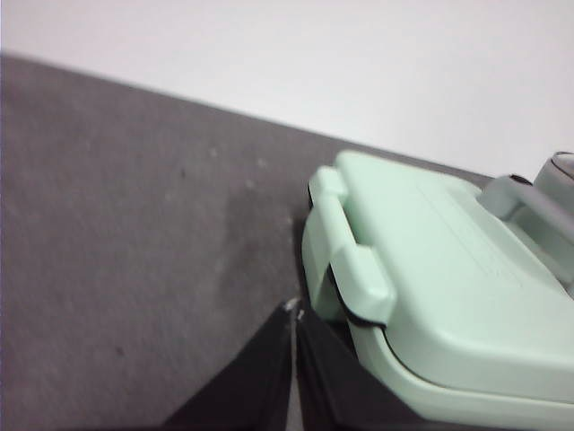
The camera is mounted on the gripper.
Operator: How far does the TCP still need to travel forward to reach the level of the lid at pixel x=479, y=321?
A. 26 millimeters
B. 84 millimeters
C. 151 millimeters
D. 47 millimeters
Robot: B
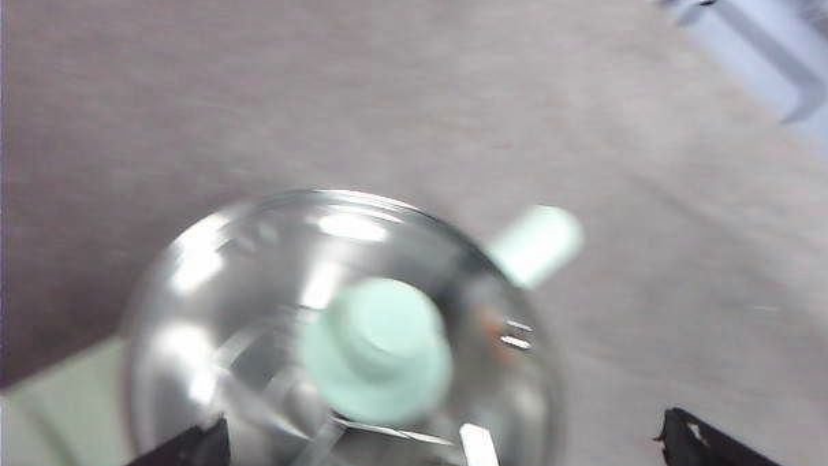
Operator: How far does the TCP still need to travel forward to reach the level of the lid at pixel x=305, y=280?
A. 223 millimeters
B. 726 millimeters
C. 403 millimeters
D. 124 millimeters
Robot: D
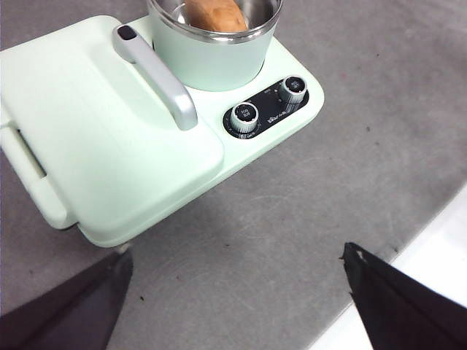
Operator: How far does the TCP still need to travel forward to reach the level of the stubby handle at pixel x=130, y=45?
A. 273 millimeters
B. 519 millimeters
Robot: A
